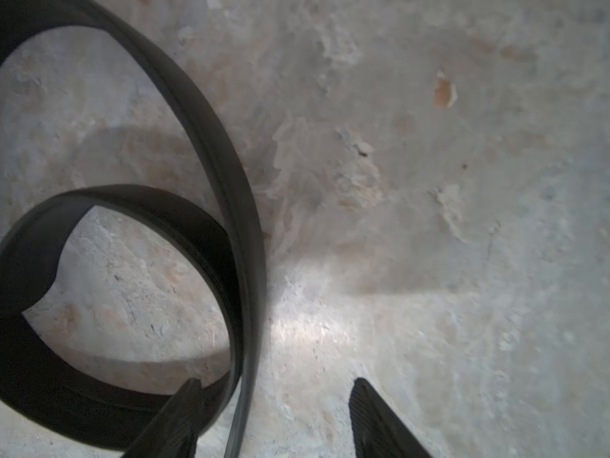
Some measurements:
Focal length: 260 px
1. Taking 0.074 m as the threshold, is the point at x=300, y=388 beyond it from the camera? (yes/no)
Yes
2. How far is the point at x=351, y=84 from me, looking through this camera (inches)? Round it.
Roughly 4 in
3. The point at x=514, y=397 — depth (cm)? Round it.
Roughly 14 cm
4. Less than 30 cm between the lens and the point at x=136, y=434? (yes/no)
Yes
